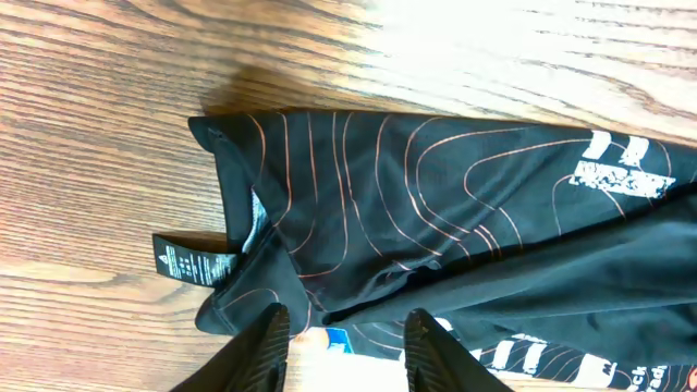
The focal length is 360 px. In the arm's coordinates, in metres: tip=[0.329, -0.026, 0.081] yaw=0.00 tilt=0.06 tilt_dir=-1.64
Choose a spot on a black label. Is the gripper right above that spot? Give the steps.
Black label: at (194, 261)
Spot straight below the gripper: (349, 185)
Offset right in the image ≈ -0.086 m
Offset up in the image ≈ -0.052 m
Image right, in the arm's axes = (cos(yaw), sin(yaw)) = (cos(0.00), sin(0.00)) = (1.000, 0.000)
Image up, in the arm's axes = (-sin(yaw), cos(yaw)) = (0.000, 1.000)
Move = offset right × image right + offset up × image up = -0.086 × (1.000, 0.000) + (-0.052) × (0.000, 1.000) = (-0.086, -0.052) m
Goal = tip + move = (0.329, -0.026) + (-0.086, -0.052) = (0.243, -0.078) m
Distance to move = √((-0.086)² + (-0.052)²) = 0.100 m
Lined up (within 0.02 m)? 0.100 ≥ 0.02, so no
